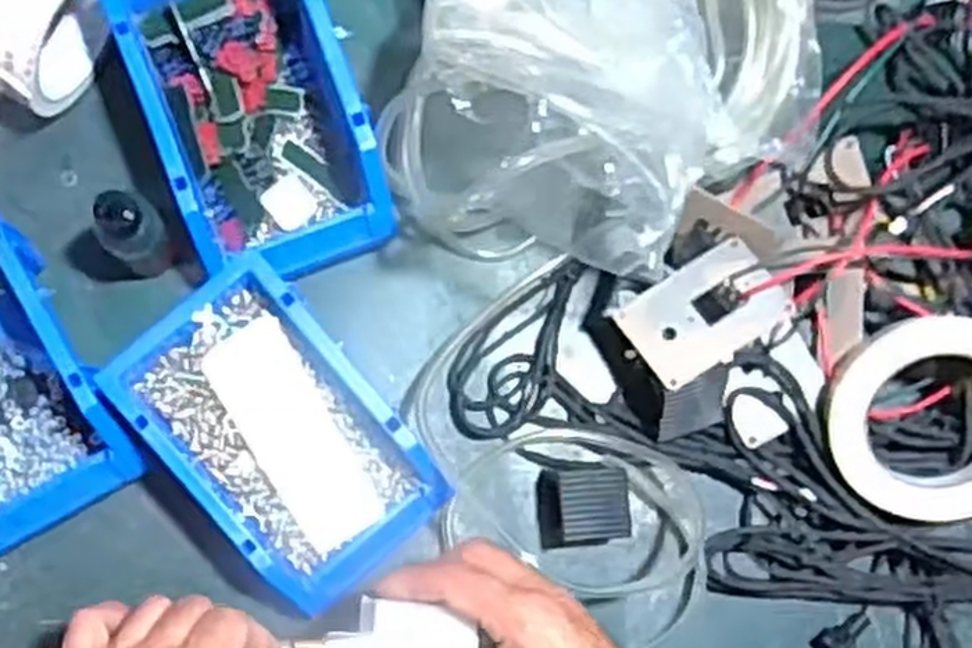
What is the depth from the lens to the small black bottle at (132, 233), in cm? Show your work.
Opposite edges: (133, 191), (133, 277)
Actual span across the line of sight ≈ 4.9 cm
Span in the image = 277 - 191 = 86 px
Focal length ≈ 1040 px
Depth = focal length · actual span / span in the image = 1040 · 4.9 / 86 = 59.3 cm
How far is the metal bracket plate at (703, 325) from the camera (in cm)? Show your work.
Opposite edges: (639, 358), (773, 275)
Actual span across the line of sight ≈ 9.2 cm
Span in the image = √((773 - 639)² + (358 - 275)²) = 158 px
Depth = focal length · actual span / span in the image = 1040 · 9.2 / 158 = 60.6 cm
